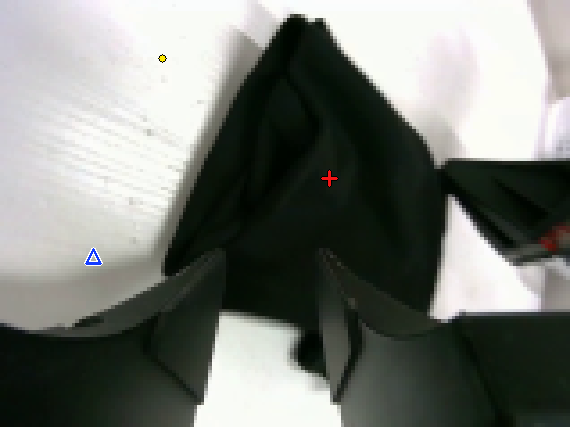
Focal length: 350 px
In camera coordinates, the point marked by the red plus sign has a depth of 20.2 cm.
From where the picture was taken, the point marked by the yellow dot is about 14.6 cm away.
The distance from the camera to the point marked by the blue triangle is 13.4 cm.
